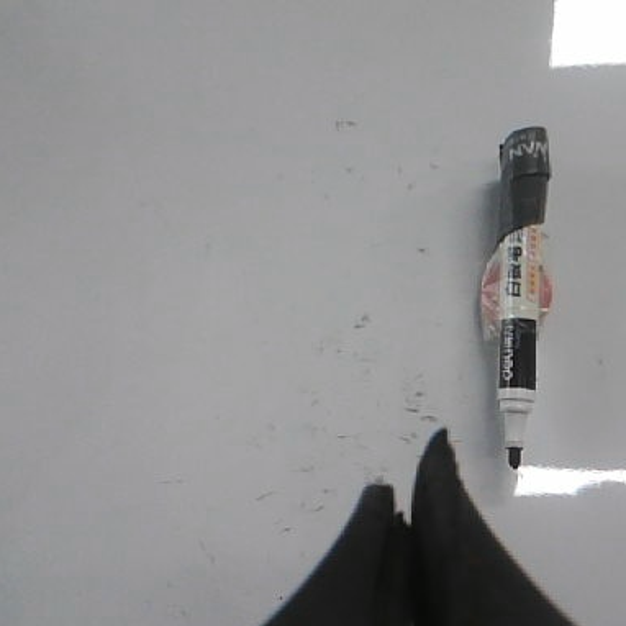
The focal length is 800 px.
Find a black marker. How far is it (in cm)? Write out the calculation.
Pixel: (523, 151)
Endpoints: (515, 467), (526, 128)
Apparent size = √((526 - 515)² + (467 - 128)²) = 339 px
True size ≈ 13.9 cm
Distance = focal length · true size / apparent size = 800 · 13.9 / 339 = 32.8 cm
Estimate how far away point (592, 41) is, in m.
0.38
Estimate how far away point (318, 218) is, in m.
0.37
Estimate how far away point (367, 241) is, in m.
0.36
